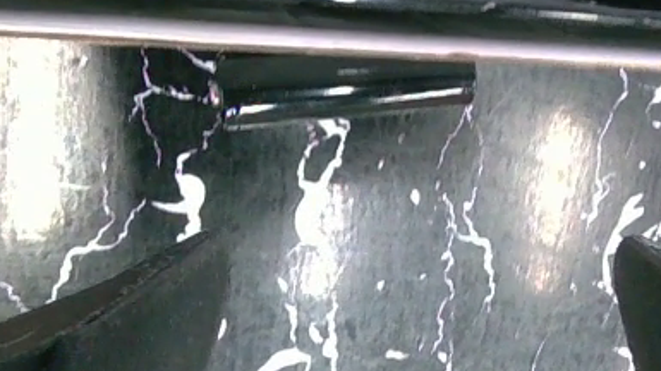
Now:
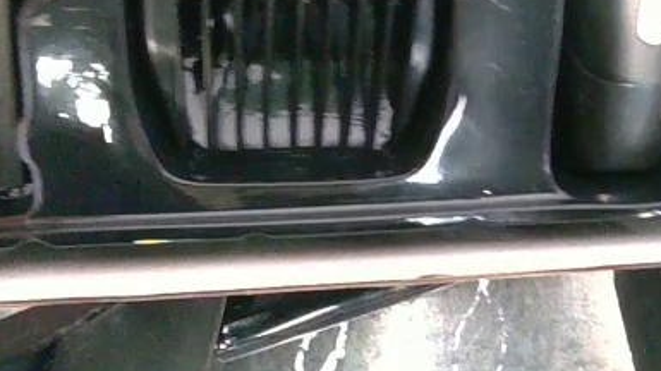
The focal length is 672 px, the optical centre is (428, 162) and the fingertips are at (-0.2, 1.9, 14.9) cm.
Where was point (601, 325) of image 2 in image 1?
[565, 158]
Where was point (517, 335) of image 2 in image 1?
[493, 159]
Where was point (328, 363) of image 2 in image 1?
[326, 170]
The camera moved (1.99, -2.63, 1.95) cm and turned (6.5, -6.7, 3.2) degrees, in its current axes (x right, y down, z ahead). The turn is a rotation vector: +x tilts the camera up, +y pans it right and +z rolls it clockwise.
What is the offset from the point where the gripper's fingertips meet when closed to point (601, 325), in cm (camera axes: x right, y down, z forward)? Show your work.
Match in image 1: (565, 158)
Lens distortion: small
Without the rotation = (565, 158) rotated by (-6.5, 6.7, -3.2) degrees = (652, 225)
Disparity in y = 225 - 325 = -100 px
Pixels from centre = 225 - 162 = 63 px
Depth = (focal length · move down - pixels from centre · move ahead) / disparity = (672 · (-2.63) - 63 · 1.95) / (-100) = (-1767.36 - 122.85) / (-100) = -1890.21 / (-100) = 18.9 cm
Right of the camera = (x - centre x) · depth / focal length = (601 - 428) · 18.9 / 672 = 4.9 cm
Down from the camera = (y - centre y) · depth / focal length = (325 - 162) · 18.9 / 672 = 4.6 cm
Offset = (right, down, depth) - fingertips = (4.9, 4.6, 18.9) - (-0.2, 1.9, 14.9) = (5.1, 2.7, 4.0) cm
Would the fingertips close on that exact spot? no
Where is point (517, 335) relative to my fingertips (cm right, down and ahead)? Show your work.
Match in image 1: (493, 159)
Lens distortion: small
Without the rotation = (493, 159) rotated by (-6.5, 6.7, -3.2) degrees = (576, 230)
Disparity in y = 230 - 335 = -105 px
Pixels from centre = 230 - 162 = 68 px
Depth = (focal length · move down - pixels from centre · move ahead) / disparity = (672 · (-2.63) - 68 · 1.95) / (-105) = (-1767.36 - 132.6) / (-105) = -1899.96 / (-105) = 18.1 cm
Right of the camera = (x - centre x) · depth / focal length = (517 - 428) · 18.1 / 672 = 2.4 cm
Down from the camera = (y - centre y) · depth / focal length = (335 - 162) · 18.1 / 672 = 4.7 cm
Offset = (right, down, depth) - fingertips = (2.4, 4.7, 18.1) - (-0.2, 1.9, 14.9) = (2.6, 2.8, 3.2) cm
Would the fingertips close on that exact spot? no
